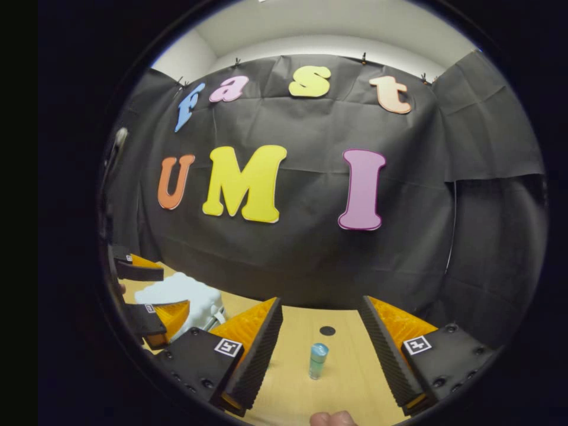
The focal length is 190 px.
At what distance from the camera does the spot at pixel (464, 247) appear in centimetres? Answer in JSON. -> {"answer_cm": 55}
At what distance from the camera does the spot at pixel (177, 132) appear in centimetres? Answer in JSON. -> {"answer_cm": 86}
At what distance from the camera does the spot at pixel (293, 228) appear in centimetres? Answer in JSON. -> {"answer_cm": 71}
At what distance from the camera does the spot at pixel (404, 293) appear in centimetres? Answer in JSON. -> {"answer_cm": 65}
